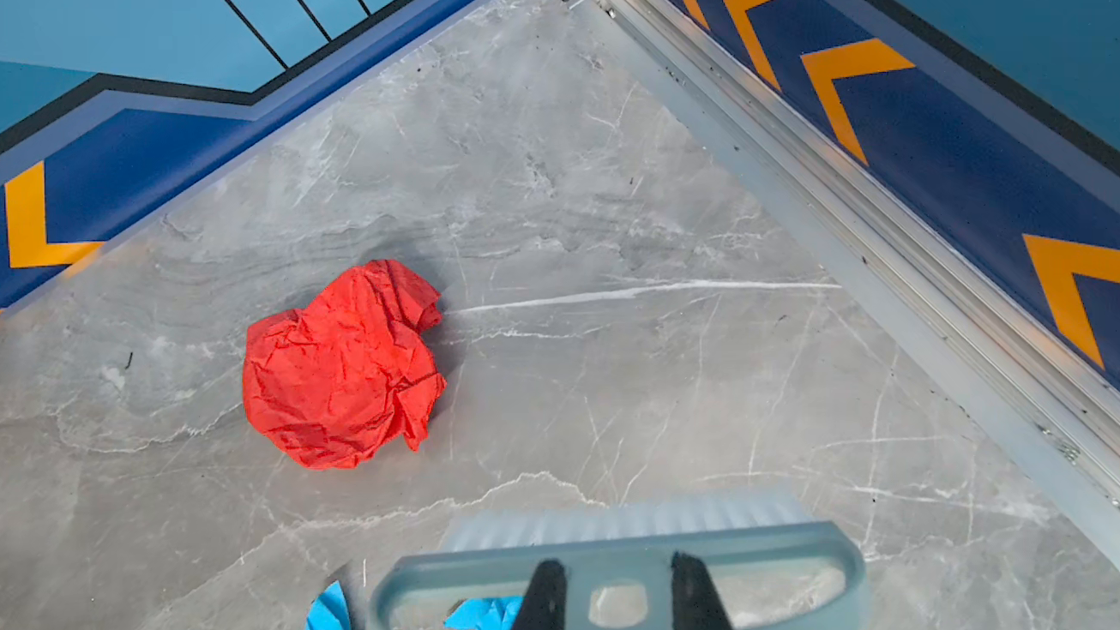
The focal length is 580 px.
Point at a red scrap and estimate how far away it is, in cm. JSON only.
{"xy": [344, 385], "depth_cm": 31.9}
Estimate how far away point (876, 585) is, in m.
0.248
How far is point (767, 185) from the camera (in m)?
0.344
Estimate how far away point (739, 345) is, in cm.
30.3
